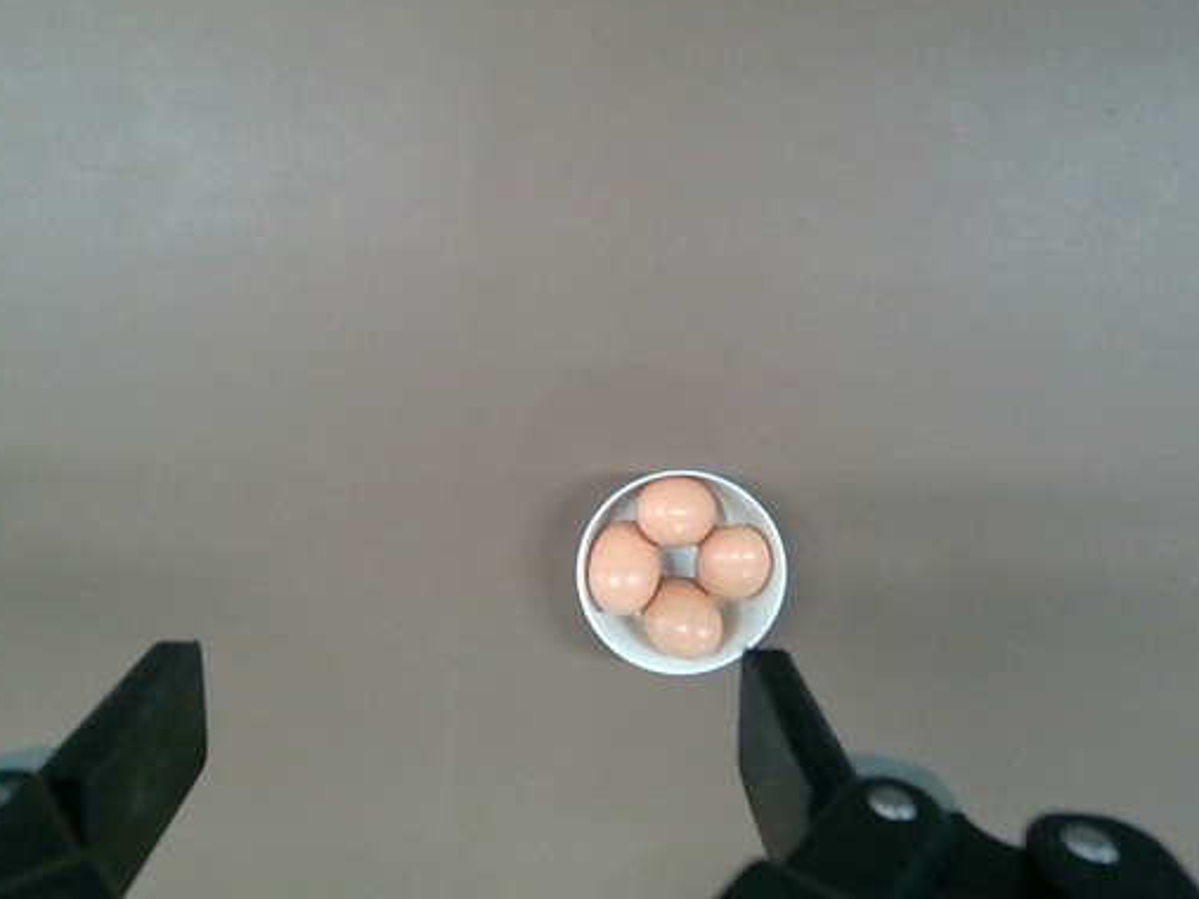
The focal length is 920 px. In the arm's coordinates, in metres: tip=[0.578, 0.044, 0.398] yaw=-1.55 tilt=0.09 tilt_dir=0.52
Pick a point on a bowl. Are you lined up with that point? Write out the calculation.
Bowl: at (748, 621)
Going straight down, the gripper lands at: (544, 408)
Gap right in the image ~ 0.116 m
Gap up in the image ~ -0.118 m
Image right, in the arm's axes = (cos(yaw), sin(yaw)) = (cos(-1.55), sin(-1.55)) = (0.021, -1.000)
Image up, in the arm's axes = (-sin(yaw), cos(yaw)) = (1.000, 0.021)
Move = gap right * image right + gap up * image up = 0.116 * (0.021, -1.000) + (-0.118) * (1.000, 0.021) = (-0.116, -0.118) m
New position = tip + move = (0.578, 0.044) + (-0.116, -0.118) = (0.462, -0.074) m
Length of the move = sqrt((-0.116)**2 + (-0.118)**2) = 0.165 m
Lined up (within 0.02 m)? 0.165 >= 0.02, so no
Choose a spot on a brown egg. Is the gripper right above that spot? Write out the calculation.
Brown egg: at (684, 625)
Going straight down, the gripper lands at: (544, 408)
Gap right in the image ~ 0.078 m
Gap up in the image ~ -0.116 m
Image right, in the arm's axes = (cos(yaw), sin(yaw)) = (cos(-1.55), sin(-1.55)) = (0.021, -1.000)
Image up, in the arm's axes = (-sin(yaw), cos(yaw)) = (1.000, 0.021)
Move = gap right * image right + gap up * image up = 0.078 * (0.021, -1.000) + (-0.116) * (1.000, 0.021) = (-0.114, -0.080) m
New position = tip + move = (0.578, 0.044) + (-0.114, -0.080) = (0.464, -0.036) m
Length of the move = sqrt((-0.114)**2 + (-0.080)**2) = 0.139 m
Lined up (within 0.02 m)? 0.139 >= 0.02, so no
